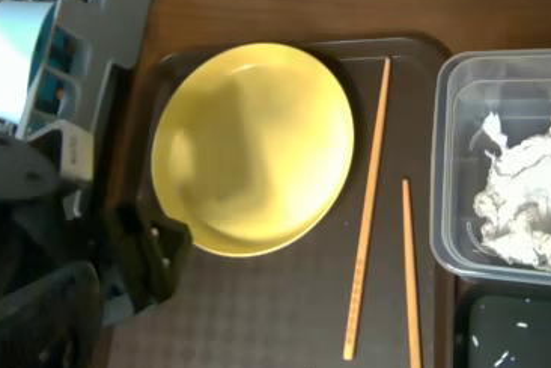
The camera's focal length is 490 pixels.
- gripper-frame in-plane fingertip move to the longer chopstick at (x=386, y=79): right by 40 mm; down by 63 mm
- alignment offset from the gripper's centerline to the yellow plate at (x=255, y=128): left by 74 mm; down by 111 mm
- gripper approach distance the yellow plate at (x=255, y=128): 325 mm
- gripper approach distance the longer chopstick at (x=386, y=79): 322 mm
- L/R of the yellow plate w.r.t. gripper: left
